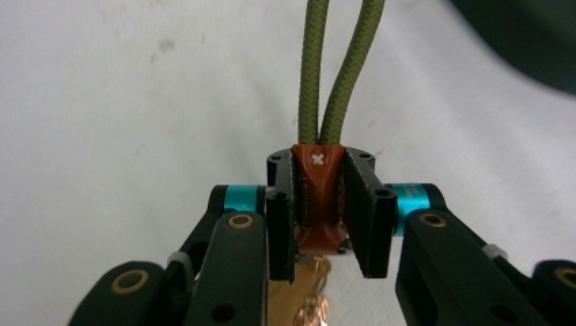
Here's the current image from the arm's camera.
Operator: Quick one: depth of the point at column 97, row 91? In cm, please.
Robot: 16.0 centimetres
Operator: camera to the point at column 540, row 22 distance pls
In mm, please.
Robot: 124 millimetres
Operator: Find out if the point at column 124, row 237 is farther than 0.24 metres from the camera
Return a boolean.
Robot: false
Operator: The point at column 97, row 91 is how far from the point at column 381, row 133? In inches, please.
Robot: 6.0 inches
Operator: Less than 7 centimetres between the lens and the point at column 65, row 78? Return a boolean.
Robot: false
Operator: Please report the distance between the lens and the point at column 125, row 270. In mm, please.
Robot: 56 millimetres
